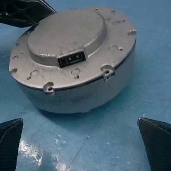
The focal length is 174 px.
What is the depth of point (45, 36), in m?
0.12
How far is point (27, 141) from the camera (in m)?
0.13
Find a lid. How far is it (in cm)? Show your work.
Location: (67, 36)
Edge pixels: (24, 94), (132, 22)
Span in pixels = sqrt((132 - 24)**2 + (94 - 22)**2) = 130 px
True span ~ 8.8 cm
Distance from the camera = focal length * true span / span in pixels = 174 * 8.8 / 130 = 11.8 cm
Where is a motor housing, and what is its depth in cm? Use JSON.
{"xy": [76, 89], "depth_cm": 10.2}
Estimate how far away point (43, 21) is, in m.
0.14
